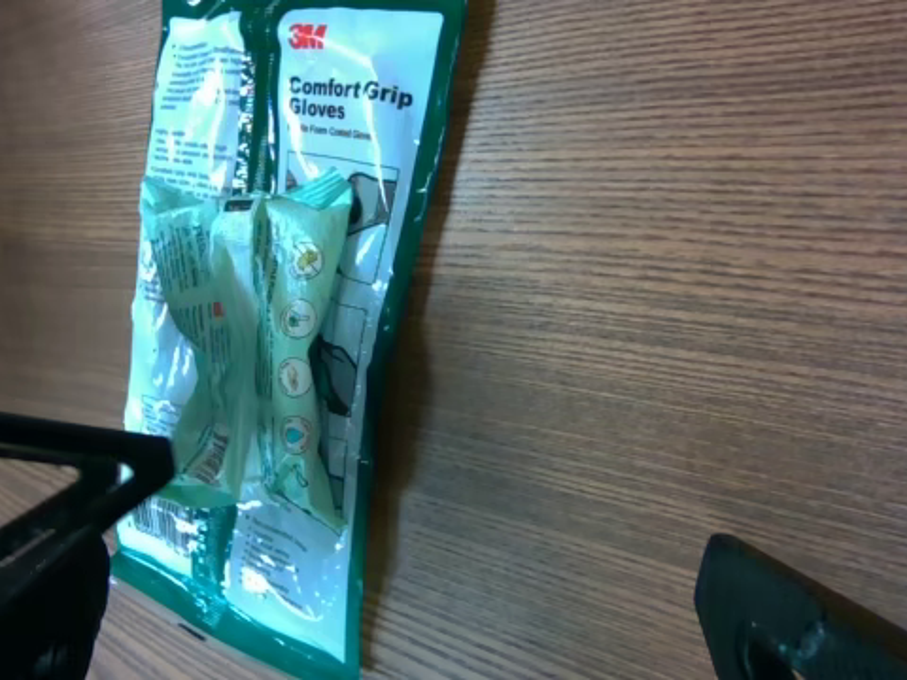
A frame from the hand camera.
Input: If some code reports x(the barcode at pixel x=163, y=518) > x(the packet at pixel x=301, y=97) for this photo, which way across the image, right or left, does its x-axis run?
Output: Left
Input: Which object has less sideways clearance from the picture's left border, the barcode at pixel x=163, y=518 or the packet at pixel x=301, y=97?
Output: The barcode
